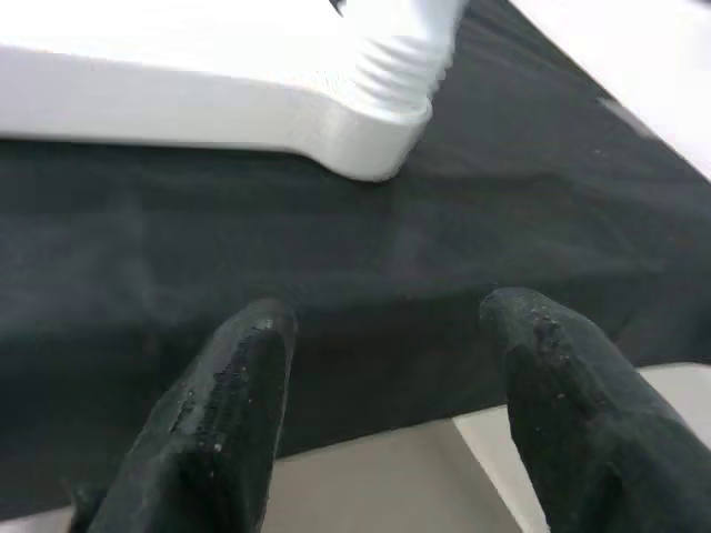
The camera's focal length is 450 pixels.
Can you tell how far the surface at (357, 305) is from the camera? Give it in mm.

190 millimetres

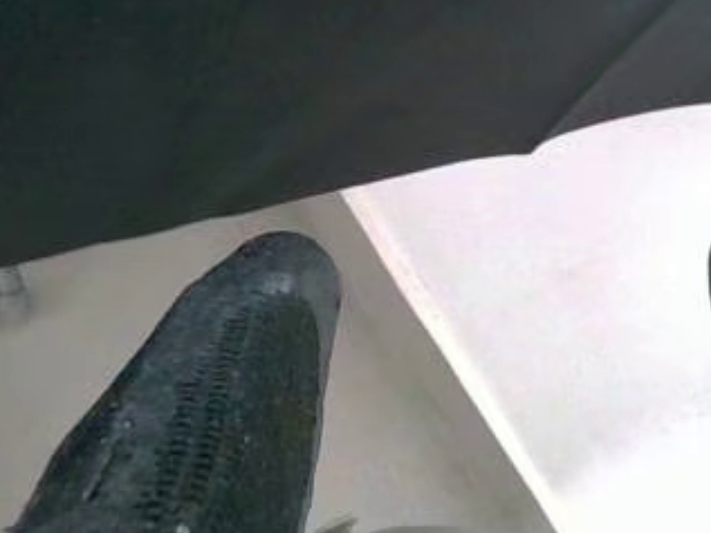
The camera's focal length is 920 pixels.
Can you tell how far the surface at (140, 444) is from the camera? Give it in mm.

69 millimetres

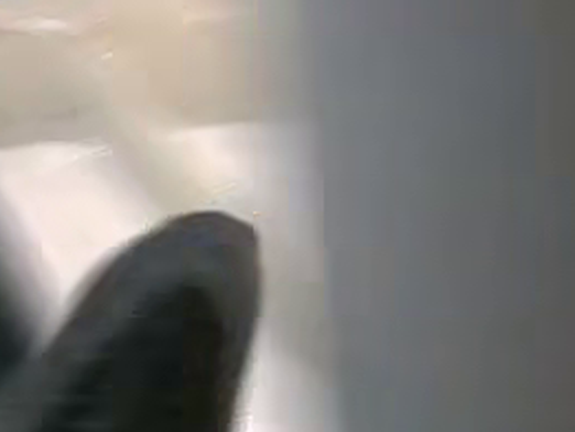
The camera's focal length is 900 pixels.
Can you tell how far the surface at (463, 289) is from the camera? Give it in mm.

66 millimetres

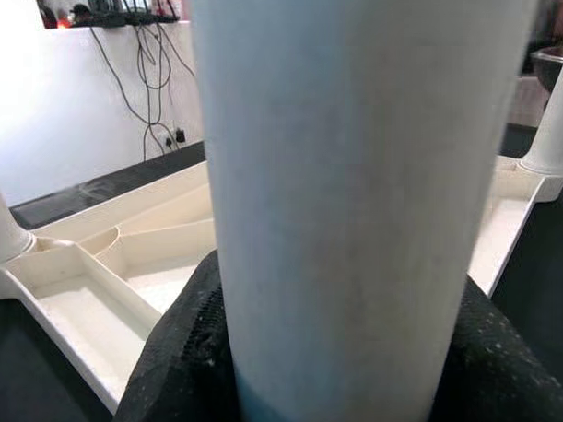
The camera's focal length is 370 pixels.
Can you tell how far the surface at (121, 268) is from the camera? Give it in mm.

312 millimetres

